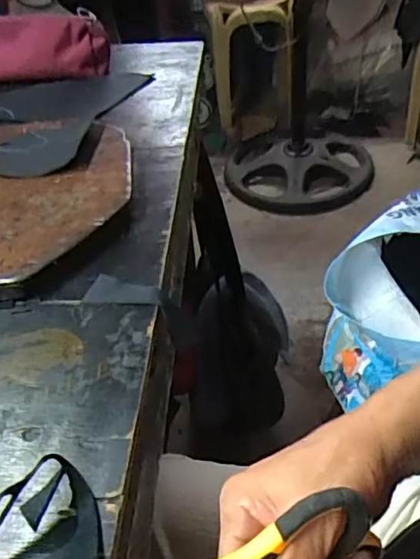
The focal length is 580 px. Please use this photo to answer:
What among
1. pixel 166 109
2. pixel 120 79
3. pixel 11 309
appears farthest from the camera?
pixel 120 79

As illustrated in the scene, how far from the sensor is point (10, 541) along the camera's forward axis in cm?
31.4

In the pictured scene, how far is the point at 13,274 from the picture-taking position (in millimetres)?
467

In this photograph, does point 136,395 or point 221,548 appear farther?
point 136,395

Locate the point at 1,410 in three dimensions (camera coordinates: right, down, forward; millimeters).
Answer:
(-138, 87, 384)

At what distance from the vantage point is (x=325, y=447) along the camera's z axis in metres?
0.28

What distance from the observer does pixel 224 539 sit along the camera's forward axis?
278mm

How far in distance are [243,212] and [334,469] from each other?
1537mm

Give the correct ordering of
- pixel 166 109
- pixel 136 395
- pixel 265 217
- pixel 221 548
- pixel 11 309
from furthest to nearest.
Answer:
pixel 265 217, pixel 166 109, pixel 11 309, pixel 136 395, pixel 221 548

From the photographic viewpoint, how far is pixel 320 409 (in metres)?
1.27

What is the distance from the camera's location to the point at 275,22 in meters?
1.84

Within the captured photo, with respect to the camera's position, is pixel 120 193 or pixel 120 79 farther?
pixel 120 79

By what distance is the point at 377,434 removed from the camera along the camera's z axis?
284 mm

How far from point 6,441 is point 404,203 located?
463 millimetres

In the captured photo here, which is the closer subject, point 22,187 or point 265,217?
point 22,187

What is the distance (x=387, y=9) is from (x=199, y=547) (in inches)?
69.84

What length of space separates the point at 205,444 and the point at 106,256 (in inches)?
30.08

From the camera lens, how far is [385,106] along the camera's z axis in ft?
6.78

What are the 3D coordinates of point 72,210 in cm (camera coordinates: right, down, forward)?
(-12.2, -6.1, 52.8)

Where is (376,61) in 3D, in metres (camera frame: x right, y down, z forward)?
(0.544, -0.710, 1.960)

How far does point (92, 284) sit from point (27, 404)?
0.399 feet

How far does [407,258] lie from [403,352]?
200 millimetres

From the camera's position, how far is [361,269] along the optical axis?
1.950 feet
